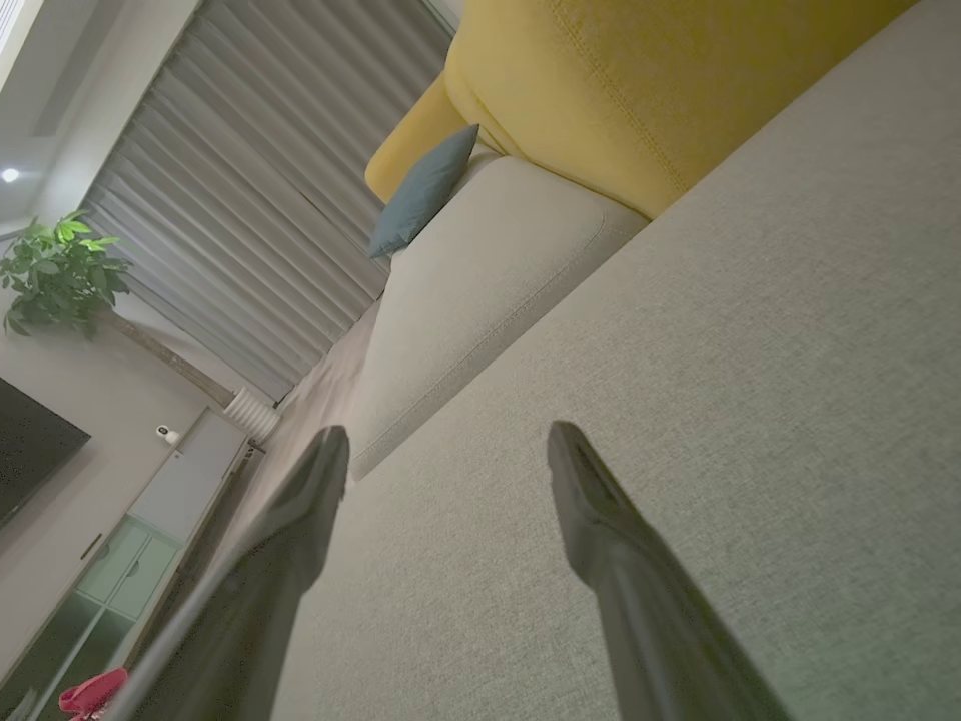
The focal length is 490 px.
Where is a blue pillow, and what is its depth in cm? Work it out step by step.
Location: (420, 198)
Edge pixels: (382, 255), (466, 128)
Size in pixels = √((466 - 382)² + (255 - 128)²) = 152 px
True size ≈ 52.1 cm
Distance from the camera = focal length × true size / size in pixels = 490 × 52.1 / 152 = 168.0 cm
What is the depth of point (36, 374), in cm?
288.6
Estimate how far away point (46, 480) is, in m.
2.476
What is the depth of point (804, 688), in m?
0.148
